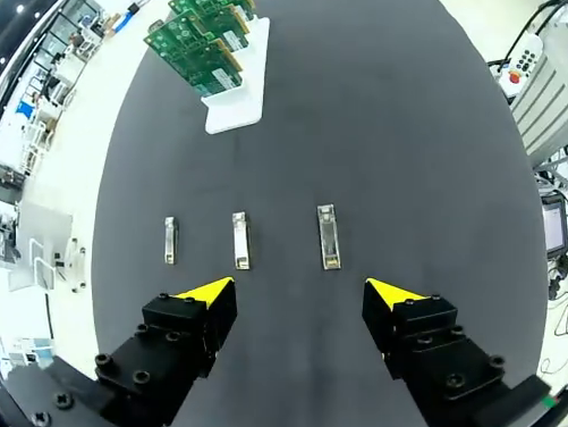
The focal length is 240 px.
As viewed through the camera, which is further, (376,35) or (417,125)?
(376,35)

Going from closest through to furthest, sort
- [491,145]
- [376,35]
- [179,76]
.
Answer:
1. [491,145]
2. [376,35]
3. [179,76]

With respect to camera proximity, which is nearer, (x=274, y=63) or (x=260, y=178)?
(x=260, y=178)

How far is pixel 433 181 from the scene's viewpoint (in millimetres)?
187

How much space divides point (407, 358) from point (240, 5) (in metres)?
0.398

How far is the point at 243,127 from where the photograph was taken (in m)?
0.274

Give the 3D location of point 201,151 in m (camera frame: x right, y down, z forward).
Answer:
(-0.108, -0.078, 0.289)

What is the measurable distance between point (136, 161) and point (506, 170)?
20.04 inches

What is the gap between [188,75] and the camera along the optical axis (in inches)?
8.60

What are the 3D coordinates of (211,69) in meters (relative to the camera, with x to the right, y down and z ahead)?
(-0.082, -0.151, 0.214)

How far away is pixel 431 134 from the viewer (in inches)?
7.63

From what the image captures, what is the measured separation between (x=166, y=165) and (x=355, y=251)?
27.6 cm

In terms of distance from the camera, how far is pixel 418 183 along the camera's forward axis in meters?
0.192

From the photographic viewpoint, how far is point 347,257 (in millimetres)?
203

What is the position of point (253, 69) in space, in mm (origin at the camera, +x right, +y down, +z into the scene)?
(-46, -195, 284)

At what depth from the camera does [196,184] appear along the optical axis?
28.0 cm

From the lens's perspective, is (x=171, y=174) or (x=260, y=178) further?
(x=171, y=174)

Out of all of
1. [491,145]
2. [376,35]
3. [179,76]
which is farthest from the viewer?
[179,76]

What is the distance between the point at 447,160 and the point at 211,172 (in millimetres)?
259

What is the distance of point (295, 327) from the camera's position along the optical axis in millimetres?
206

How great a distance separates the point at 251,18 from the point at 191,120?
0.592 ft

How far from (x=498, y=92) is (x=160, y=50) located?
1.249 ft

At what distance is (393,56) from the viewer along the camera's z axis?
22.3 centimetres
